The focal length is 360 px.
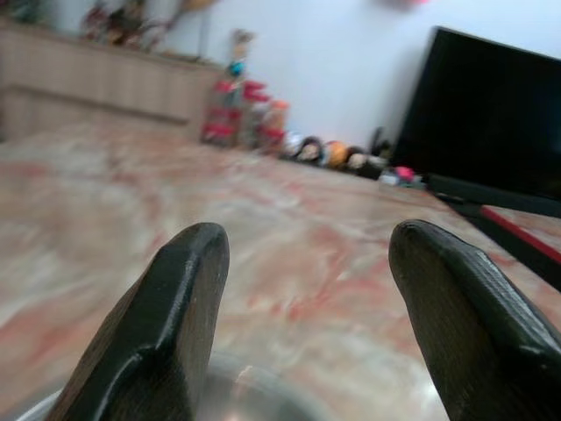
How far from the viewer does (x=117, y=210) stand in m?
0.439

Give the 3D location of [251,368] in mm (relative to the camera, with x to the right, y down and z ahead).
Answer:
(-18, 85, 194)

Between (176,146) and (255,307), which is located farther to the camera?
(176,146)

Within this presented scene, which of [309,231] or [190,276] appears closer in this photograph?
[190,276]

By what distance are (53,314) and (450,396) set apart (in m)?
0.286

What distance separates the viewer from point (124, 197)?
478 mm

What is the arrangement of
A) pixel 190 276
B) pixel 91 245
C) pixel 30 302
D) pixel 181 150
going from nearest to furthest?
pixel 190 276 → pixel 30 302 → pixel 91 245 → pixel 181 150

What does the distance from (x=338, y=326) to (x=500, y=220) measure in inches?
29.32

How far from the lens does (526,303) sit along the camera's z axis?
0.063m

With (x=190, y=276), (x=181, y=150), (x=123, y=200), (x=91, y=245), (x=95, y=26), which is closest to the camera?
(x=190, y=276)

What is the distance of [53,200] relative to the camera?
1.411 ft

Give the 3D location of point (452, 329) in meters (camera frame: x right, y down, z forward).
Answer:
(0.033, 0.023, 0.070)

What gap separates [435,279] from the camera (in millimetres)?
78

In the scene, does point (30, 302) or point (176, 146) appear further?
point (176, 146)

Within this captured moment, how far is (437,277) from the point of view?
77 mm

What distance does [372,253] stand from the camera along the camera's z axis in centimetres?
49.2

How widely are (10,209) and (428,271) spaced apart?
0.456m

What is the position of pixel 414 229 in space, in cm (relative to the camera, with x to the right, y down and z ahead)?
(3.4, 0.4, 9.2)

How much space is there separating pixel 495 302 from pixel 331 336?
0.871 ft

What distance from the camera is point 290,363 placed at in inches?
10.67

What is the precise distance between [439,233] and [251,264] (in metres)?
0.321

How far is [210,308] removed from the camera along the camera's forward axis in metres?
0.082
